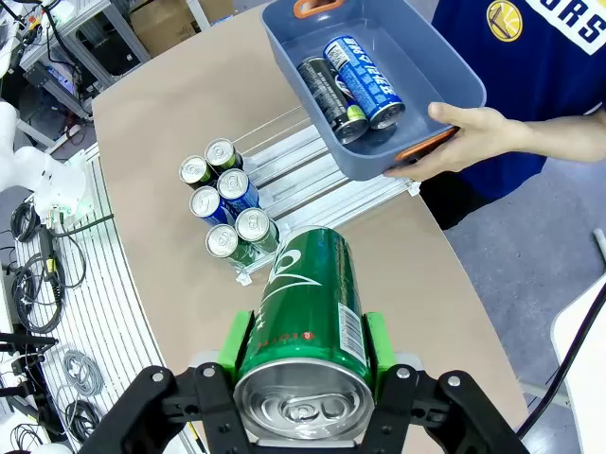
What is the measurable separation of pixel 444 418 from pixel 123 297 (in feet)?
2.89

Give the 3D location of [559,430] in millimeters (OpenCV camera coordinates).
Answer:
(1299, 992, 1150)

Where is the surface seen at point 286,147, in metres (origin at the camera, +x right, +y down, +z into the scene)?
(-0.032, -0.178, 0.680)

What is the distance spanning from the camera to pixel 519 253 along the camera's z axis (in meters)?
1.44

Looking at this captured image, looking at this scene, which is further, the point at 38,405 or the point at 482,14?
the point at 38,405

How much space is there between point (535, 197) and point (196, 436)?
1793mm

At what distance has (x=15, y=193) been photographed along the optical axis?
1855mm

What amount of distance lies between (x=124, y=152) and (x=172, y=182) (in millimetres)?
179

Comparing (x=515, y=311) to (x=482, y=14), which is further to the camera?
(x=515, y=311)

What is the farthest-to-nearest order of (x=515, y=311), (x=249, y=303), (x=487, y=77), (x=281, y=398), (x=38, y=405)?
(x=515, y=311) → (x=38, y=405) → (x=249, y=303) → (x=487, y=77) → (x=281, y=398)

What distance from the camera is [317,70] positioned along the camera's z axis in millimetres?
397

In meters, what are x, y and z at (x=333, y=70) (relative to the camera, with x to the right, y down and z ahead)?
(0.041, -0.213, 0.406)

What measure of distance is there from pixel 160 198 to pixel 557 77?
76.0 centimetres

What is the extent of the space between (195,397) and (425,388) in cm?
7.4

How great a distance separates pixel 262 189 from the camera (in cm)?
66.5

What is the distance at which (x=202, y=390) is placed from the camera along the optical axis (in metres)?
0.09

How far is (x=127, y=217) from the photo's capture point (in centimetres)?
70.0

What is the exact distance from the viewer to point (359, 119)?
0.38 metres

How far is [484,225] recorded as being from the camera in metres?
1.49

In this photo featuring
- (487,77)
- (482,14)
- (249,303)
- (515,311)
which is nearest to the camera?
(482,14)

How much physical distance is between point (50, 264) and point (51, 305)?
0.13 meters

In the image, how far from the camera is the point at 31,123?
1919 mm

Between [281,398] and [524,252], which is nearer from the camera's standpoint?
[281,398]
